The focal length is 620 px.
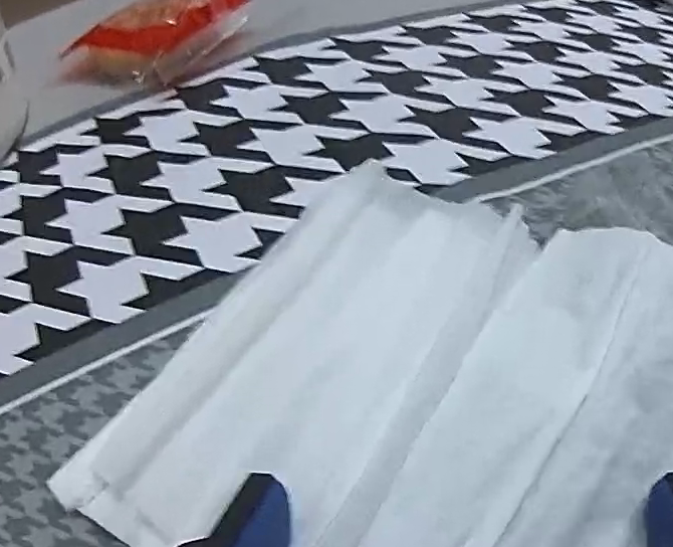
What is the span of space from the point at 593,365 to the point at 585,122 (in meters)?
0.125

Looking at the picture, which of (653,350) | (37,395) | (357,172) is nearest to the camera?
(653,350)

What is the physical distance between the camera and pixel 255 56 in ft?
0.846

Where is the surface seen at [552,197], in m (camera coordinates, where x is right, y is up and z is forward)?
(0.067, 0.025, 0.185)

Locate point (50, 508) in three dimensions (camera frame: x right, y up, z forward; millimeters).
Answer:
(-70, -52, 128)

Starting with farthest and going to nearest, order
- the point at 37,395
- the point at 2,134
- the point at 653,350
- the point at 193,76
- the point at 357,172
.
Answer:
the point at 193,76 → the point at 2,134 → the point at 357,172 → the point at 37,395 → the point at 653,350

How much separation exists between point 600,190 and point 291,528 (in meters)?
0.142

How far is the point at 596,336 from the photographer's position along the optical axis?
12.7cm

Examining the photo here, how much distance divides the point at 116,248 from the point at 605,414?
146mm

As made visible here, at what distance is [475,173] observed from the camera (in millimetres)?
195

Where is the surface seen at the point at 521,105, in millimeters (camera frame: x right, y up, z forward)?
(69, 65, 223)

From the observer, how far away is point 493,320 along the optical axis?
137 millimetres

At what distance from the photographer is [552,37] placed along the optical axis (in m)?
0.265

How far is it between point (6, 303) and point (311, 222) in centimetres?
9.9

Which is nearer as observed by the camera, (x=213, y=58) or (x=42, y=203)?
(x=42, y=203)

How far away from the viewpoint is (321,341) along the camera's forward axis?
0.473ft

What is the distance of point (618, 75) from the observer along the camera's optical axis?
23.9 cm

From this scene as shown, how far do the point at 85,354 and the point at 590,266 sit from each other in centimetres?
13.2

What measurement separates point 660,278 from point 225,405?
10.5cm

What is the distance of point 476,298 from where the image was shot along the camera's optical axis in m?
0.144

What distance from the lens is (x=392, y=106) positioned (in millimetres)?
223

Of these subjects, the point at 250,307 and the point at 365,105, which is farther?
the point at 365,105

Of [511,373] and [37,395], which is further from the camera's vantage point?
[37,395]
